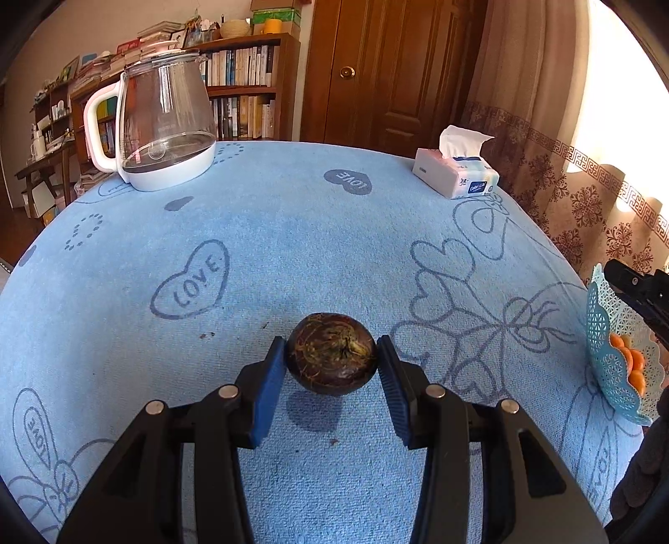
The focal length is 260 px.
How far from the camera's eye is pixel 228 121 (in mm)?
1014

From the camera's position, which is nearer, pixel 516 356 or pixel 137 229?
pixel 516 356

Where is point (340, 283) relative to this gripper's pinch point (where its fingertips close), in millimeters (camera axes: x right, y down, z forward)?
(7, -29, 62)

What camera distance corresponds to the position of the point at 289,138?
116.5 centimetres

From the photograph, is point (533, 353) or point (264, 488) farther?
point (533, 353)

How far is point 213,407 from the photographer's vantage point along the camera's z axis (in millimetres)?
64

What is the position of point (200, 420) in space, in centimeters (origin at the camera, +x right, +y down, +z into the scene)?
(-3.8, 4.1, 5.8)

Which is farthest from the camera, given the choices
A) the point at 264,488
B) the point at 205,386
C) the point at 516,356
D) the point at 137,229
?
the point at 137,229

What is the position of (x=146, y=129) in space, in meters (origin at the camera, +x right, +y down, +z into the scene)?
(-0.239, -0.189, 0.227)

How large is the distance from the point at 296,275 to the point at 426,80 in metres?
1.318

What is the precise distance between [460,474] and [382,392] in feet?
0.320

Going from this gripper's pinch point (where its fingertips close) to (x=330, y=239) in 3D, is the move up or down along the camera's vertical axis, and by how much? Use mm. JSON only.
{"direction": "up", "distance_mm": 68}

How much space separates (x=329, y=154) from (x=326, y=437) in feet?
1.292

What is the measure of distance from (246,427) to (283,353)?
52 millimetres

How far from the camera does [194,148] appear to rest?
0.274m

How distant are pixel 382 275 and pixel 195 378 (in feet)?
0.507

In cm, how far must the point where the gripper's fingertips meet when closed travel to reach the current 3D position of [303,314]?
4.3

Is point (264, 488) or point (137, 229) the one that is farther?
point (137, 229)

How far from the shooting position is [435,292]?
196 mm

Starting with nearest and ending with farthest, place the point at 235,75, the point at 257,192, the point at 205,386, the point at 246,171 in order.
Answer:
1. the point at 205,386
2. the point at 257,192
3. the point at 246,171
4. the point at 235,75

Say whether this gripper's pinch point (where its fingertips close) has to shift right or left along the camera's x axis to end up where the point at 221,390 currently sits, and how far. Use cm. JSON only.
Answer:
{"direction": "left", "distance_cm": 3.6}

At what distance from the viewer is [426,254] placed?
228mm

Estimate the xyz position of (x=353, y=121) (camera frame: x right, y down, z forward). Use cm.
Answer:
(11.5, -78.8, 113.3)

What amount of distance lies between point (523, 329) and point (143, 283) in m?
0.320

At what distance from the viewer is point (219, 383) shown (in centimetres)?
12.7

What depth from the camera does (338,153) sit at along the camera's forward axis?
39.3 centimetres

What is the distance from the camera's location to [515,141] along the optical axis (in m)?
0.690
